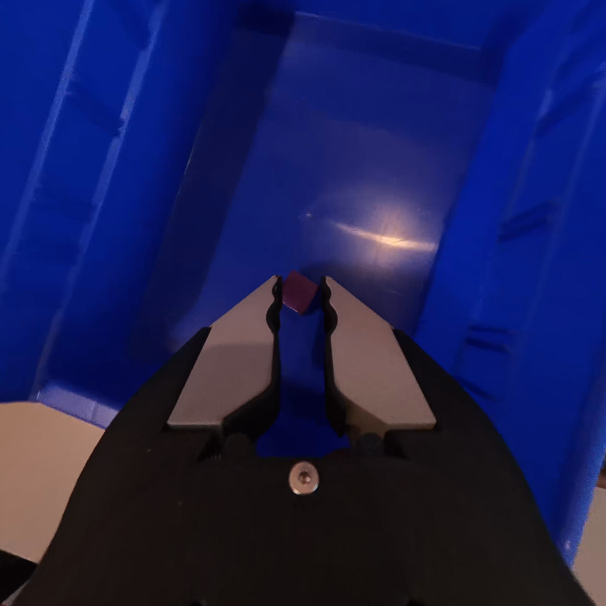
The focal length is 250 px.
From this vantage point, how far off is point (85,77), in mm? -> 107 millimetres
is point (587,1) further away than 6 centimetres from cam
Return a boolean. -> true
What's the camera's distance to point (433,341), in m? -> 0.141 metres
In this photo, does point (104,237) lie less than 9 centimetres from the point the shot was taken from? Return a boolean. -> false
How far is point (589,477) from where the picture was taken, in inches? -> 2.4 inches
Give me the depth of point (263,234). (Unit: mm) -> 173 millimetres
